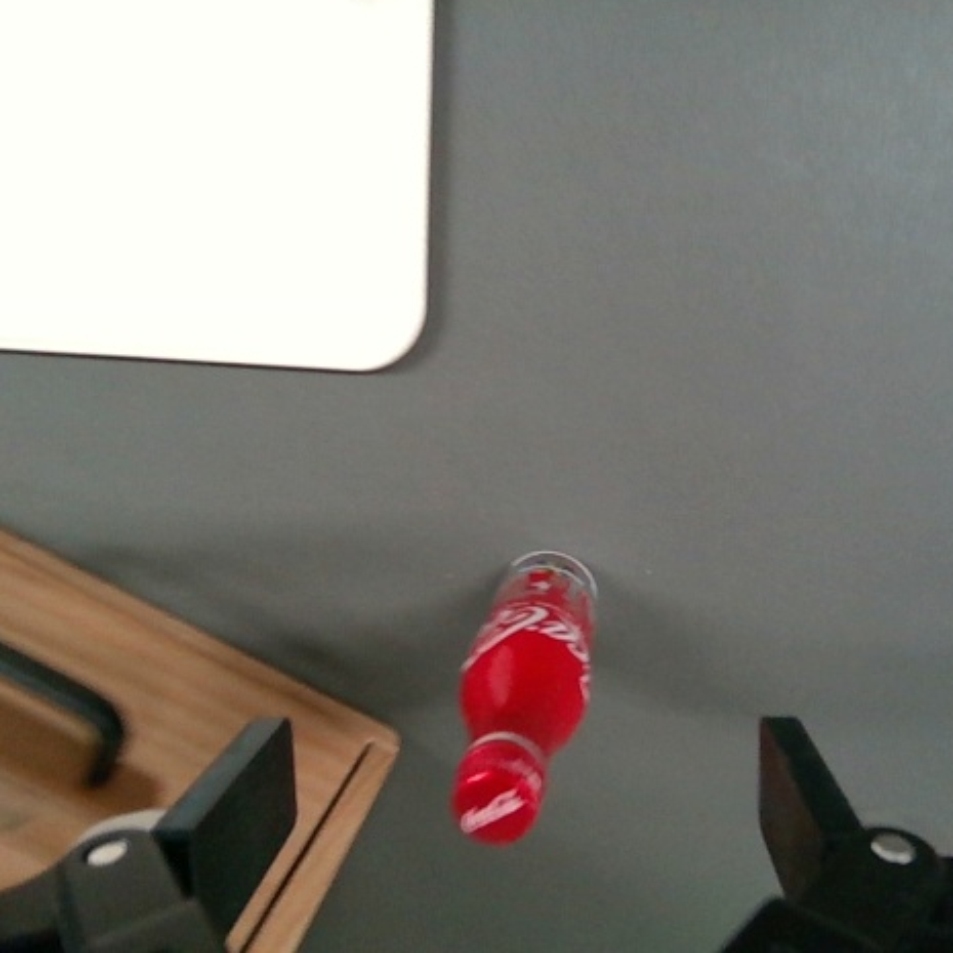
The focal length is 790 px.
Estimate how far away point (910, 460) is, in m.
0.40
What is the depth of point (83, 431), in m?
0.42
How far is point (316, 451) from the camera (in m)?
0.42
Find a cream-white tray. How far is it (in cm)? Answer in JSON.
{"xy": [148, 154], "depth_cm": 38.9}
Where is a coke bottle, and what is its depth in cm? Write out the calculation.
Pixel: (523, 691)
Edges: (460, 694), (587, 703)
Size in the image = √((587 - 460)² + (703 - 694)²) = 127 px
Actual size ≈ 5.1 cm
Depth = focal length × actual size / size in the image = 790 × 5.1 / 127 = 31.7 cm
